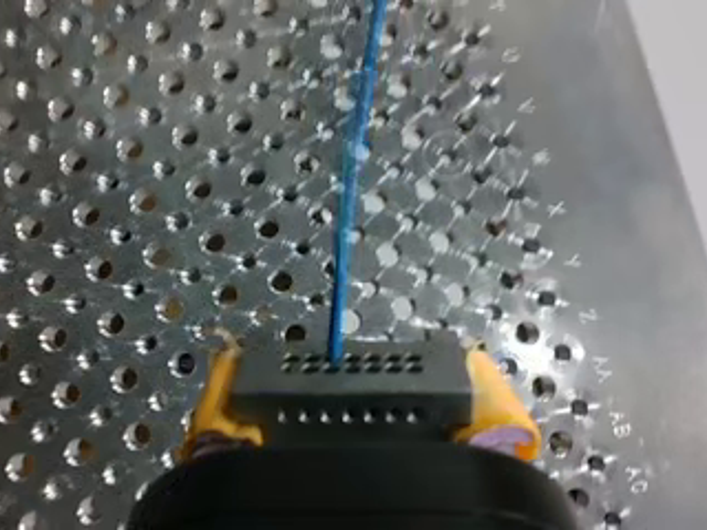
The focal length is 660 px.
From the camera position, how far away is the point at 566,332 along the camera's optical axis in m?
0.239

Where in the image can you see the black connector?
[356,387]

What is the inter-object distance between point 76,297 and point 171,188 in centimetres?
5.0

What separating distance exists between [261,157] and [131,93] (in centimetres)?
5.2

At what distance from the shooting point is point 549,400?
235mm

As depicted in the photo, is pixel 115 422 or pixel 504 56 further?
pixel 504 56

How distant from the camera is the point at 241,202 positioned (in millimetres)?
238

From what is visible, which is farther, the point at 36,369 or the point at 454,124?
the point at 454,124

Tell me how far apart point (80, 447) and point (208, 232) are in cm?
8.5

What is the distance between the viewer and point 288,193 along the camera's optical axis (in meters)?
0.241

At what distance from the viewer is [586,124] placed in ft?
0.819

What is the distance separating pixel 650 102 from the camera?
0.252 metres

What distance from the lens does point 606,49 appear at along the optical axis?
254 millimetres

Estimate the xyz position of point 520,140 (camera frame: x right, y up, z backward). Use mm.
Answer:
(61, 46, -247)

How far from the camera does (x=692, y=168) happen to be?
9.94 inches

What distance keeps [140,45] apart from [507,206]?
0.478 feet

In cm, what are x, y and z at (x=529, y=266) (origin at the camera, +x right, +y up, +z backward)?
(6.3, 0.0, -24.1)
